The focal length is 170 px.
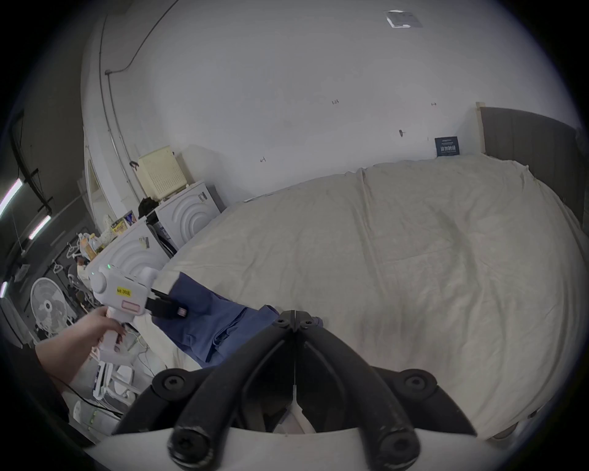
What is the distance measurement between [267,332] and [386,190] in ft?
2.226

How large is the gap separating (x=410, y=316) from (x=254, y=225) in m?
0.713

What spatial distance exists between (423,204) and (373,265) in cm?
29.2

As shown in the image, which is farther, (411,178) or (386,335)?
(411,178)

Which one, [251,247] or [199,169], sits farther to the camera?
[199,169]

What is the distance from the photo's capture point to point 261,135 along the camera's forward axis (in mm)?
1126

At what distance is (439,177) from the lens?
0.527 meters

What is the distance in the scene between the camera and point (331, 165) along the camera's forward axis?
3.591 feet

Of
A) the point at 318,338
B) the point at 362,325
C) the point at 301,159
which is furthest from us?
the point at 301,159

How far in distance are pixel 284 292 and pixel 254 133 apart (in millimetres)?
1192

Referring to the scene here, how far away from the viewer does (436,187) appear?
0.482 m

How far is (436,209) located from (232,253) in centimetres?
71.4

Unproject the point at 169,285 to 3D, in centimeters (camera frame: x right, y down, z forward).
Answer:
(-56.5, 22.5, 63.6)

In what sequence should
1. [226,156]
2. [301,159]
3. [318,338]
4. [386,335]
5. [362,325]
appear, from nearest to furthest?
[318,338], [386,335], [362,325], [301,159], [226,156]

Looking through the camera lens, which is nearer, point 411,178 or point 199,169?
point 411,178

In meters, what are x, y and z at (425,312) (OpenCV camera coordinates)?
(0.220, 0.128, 0.219)

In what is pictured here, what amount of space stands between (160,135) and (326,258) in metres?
2.241

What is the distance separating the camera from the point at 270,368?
64mm

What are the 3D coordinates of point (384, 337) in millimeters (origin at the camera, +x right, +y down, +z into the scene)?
(144, 162, 223)

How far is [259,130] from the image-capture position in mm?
1106

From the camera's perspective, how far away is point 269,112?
999mm

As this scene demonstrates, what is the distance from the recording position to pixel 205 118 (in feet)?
3.774

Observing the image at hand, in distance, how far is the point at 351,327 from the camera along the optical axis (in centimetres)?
26.5
